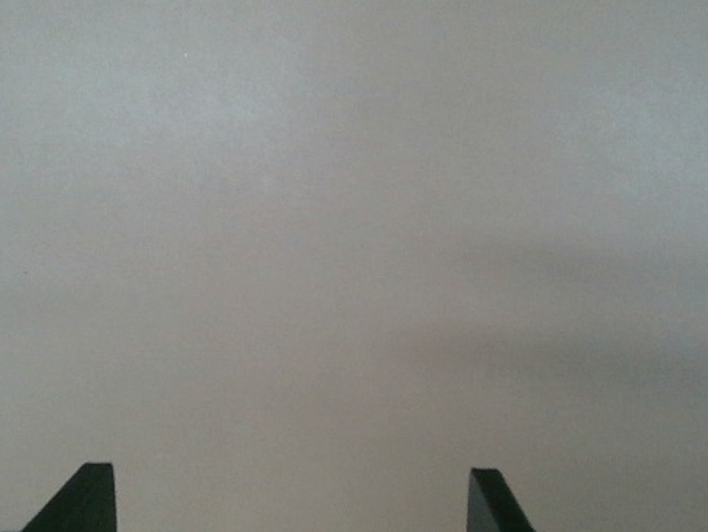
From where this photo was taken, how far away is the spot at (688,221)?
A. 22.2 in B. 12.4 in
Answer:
A
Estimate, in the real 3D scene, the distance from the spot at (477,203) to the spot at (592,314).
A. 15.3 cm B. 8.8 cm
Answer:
A
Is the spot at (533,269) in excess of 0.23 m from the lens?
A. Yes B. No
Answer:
A
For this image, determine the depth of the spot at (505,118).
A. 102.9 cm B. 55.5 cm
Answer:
B
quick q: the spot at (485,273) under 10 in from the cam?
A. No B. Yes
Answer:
A
